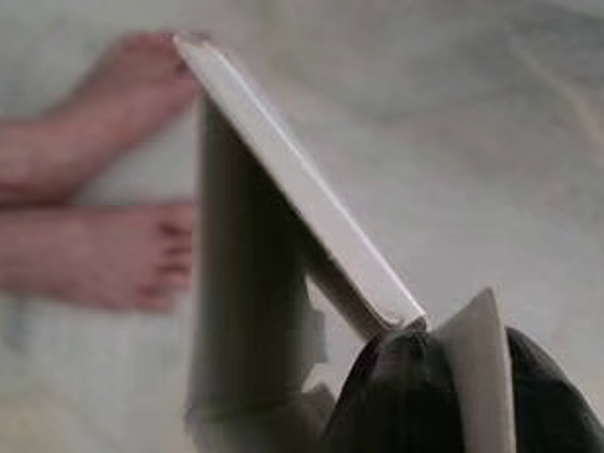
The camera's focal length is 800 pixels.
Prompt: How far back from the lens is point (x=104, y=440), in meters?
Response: About 0.728 meters from the camera.

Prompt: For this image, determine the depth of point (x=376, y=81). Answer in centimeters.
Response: Approximately 71.2 centimeters.

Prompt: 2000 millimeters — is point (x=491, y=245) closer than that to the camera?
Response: yes

